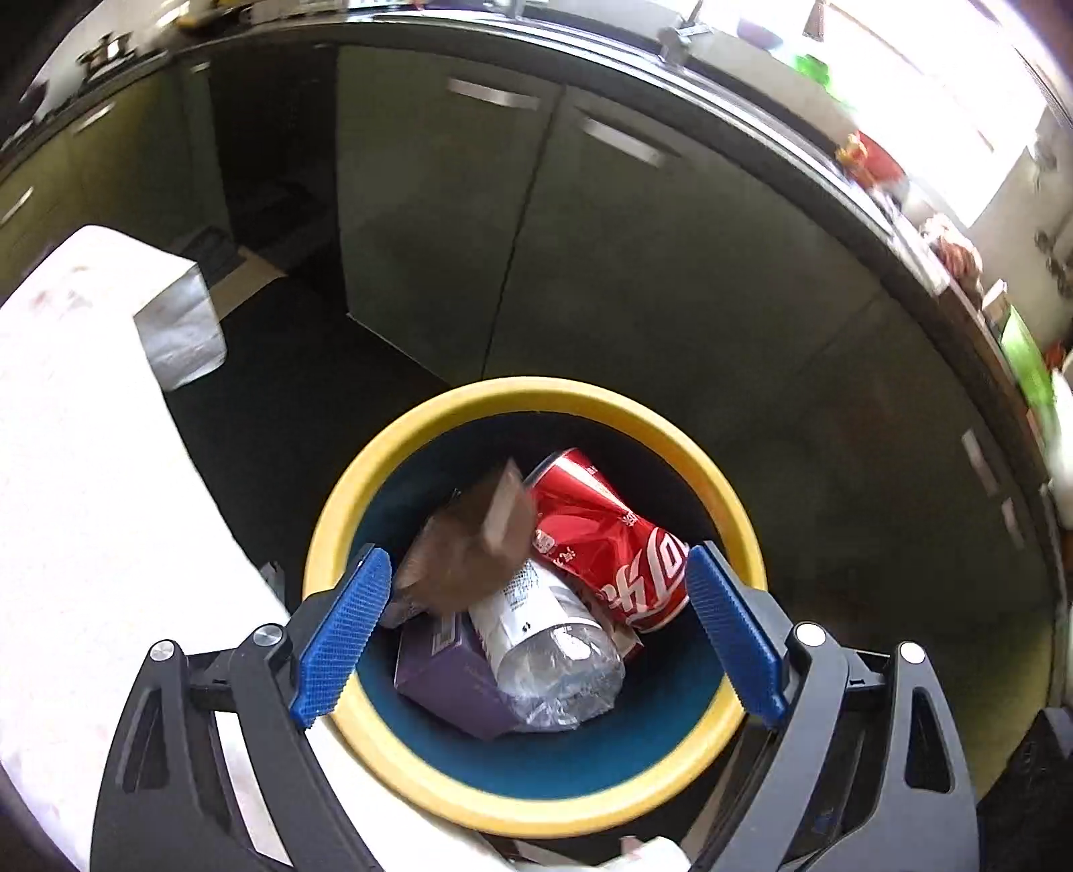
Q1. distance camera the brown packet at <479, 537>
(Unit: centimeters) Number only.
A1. 18.4

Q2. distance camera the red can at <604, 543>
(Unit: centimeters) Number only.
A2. 21.1

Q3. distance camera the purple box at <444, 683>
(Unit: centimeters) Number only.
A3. 18.3

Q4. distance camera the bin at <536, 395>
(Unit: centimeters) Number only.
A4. 22.5

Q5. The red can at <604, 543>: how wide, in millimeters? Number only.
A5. 48

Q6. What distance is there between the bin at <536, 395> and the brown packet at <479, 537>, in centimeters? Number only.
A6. 8.4

